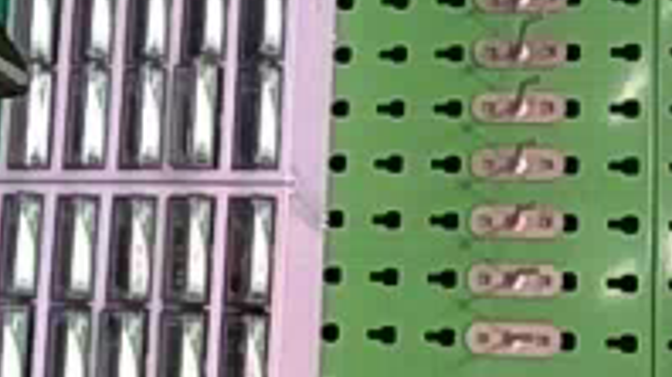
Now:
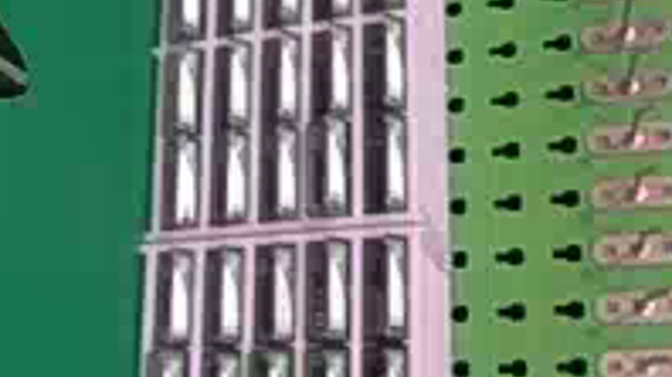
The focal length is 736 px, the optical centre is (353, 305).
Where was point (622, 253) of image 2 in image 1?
[498, 224]
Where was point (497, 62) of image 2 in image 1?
[388, 13]
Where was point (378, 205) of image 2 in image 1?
[247, 161]
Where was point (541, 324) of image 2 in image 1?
[413, 291]
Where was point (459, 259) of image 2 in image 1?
[336, 218]
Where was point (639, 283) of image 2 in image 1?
[512, 256]
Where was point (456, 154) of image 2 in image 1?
[339, 107]
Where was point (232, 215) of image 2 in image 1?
[88, 159]
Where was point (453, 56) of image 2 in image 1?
[343, 0]
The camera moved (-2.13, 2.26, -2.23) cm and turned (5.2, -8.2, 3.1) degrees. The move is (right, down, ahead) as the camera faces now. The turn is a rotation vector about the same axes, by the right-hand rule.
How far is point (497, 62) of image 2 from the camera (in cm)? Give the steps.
Match in image 1: (388, 13)
Lens distortion: small
Without the rotation = (388, 13) rotated by (-5.2, 8.2, -3.1) degrees = (478, 80)
Disparity in x = 478 - 497 = -19 px
Pixels from centre = 478 - 353 = 125 px
Depth = (focal length × move right - pixels from centre × move ahead) / disparity = (736 × (-2.13) - 125 × (-2.23)) / (-19) = (-1567.68 - (-278.75)) / (-19) = -1288.93 / (-19) = 67.8 cm
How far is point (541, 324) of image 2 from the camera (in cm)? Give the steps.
Match in image 1: (413, 291)
Lens distortion: small
Without the rotation = (413, 291) rotated by (-5.2, 8.2, -3.1) degrees = (522, 352)
Disparity in y = 352 - 324 = 28 px
Pixels from centre = 352 - 305 = 47 px
Depth = (focal length × move down - pixels from centre × move ahead) / disparity = (736 × 2.26 - 47 × (-2.23)) / 28 = (1663.36 - (-104.81)) / 28 = 1768.17 / 28 = 63.1 cm
